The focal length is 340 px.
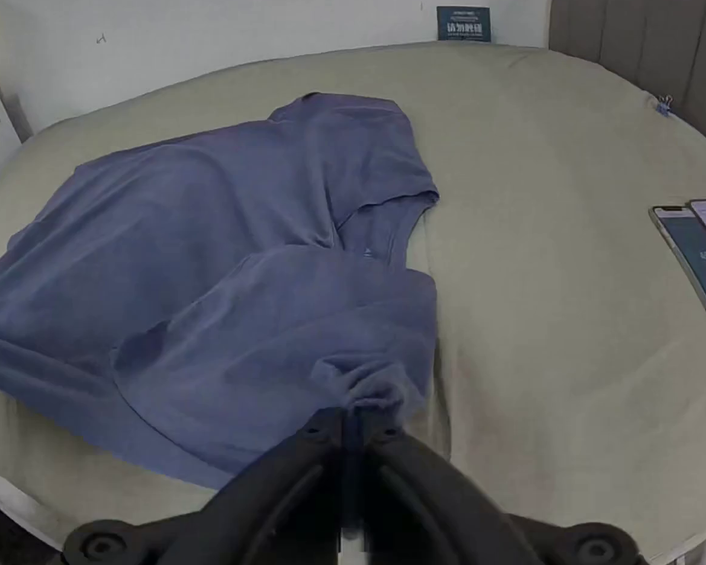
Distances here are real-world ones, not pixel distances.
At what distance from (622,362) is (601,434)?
5.7 centimetres

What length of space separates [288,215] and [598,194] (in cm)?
31.8

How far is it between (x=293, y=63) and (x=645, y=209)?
916mm

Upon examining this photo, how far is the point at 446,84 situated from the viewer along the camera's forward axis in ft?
1.78

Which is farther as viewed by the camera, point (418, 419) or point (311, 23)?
point (311, 23)

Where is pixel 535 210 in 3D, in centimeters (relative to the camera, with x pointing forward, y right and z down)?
(29.2, 17.4, -6.6)

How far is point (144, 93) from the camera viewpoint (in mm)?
1000

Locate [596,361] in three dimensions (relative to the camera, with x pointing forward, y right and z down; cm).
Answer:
(19.2, 16.4, 5.6)

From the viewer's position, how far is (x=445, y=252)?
0.894ft

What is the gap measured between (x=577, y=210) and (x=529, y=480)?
25.3 centimetres

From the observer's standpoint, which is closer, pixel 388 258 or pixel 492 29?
pixel 388 258

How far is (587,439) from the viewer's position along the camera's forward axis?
162 mm

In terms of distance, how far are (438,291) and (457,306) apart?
0.061 feet

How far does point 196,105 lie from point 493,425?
0.81 metres

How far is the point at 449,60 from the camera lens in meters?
0.66

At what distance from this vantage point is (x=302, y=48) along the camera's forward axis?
0.92m

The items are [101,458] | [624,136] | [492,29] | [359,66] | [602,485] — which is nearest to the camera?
[602,485]

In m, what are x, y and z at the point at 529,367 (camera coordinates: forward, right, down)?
(0.200, 0.114, 0.056)

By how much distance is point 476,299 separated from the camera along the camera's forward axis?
23.9 cm

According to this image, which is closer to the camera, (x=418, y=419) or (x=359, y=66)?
(x=418, y=419)

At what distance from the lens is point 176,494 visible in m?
0.16

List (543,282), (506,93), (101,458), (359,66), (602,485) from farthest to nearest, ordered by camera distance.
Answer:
(359,66)
(506,93)
(543,282)
(101,458)
(602,485)

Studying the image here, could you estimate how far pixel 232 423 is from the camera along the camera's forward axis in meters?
0.17
